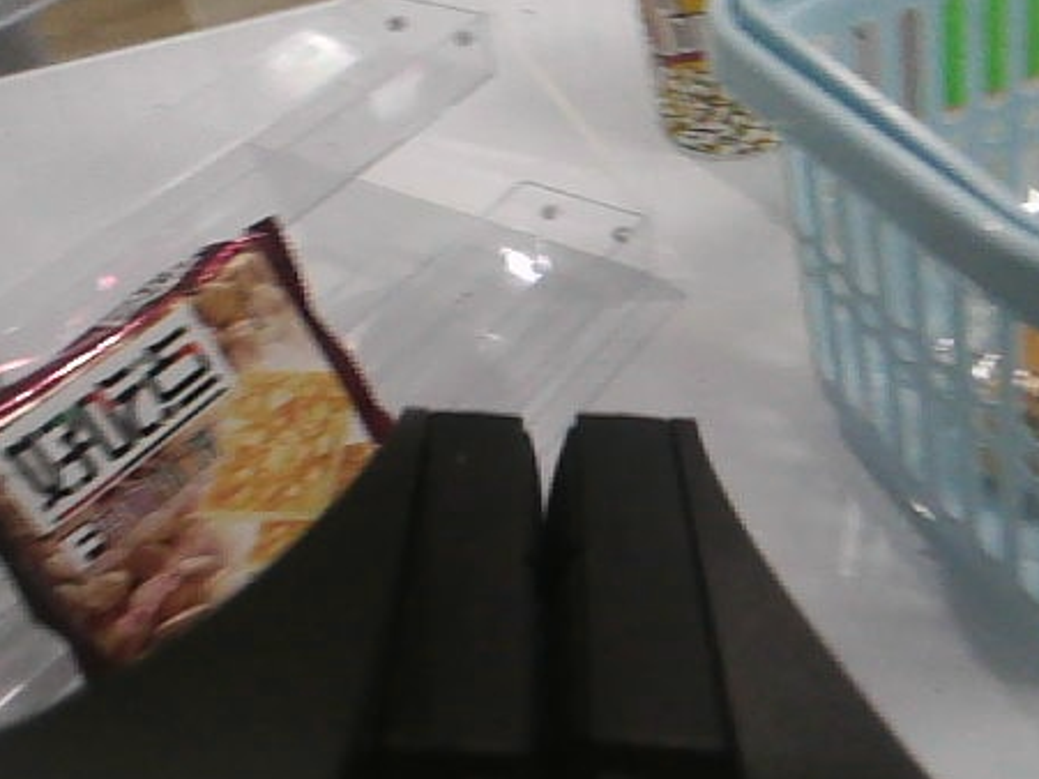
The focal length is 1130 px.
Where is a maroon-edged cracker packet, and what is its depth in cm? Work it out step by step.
Location: (137, 475)
Opposite edges: (10, 568), (332, 336)
Span in the image = sqrt((332 - 10)**2 + (568 - 336)**2) = 397 px
Physical span ~ 13.1 cm
Depth = focal length * physical span / span in the image = 1130 * 13.1 / 397 = 37.3 cm
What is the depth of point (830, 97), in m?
0.315
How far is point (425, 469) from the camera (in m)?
0.102
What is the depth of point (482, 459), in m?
0.105
